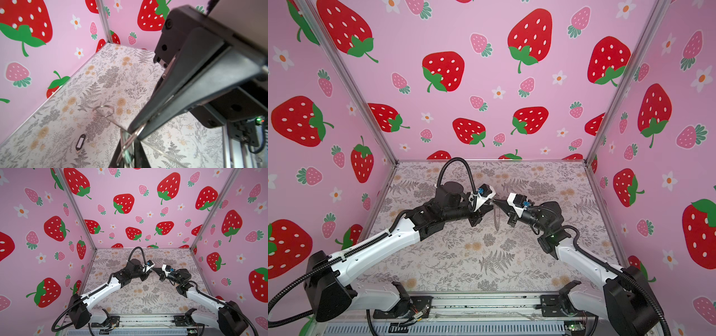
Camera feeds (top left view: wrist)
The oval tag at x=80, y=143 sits 33 cm from the camera.
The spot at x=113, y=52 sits 64 cm from the camera.
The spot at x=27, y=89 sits 41 cm from the camera.
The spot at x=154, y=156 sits 29 cm from the camera.
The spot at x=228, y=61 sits 6 cm from the camera.
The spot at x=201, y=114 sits 10 cm from the camera.
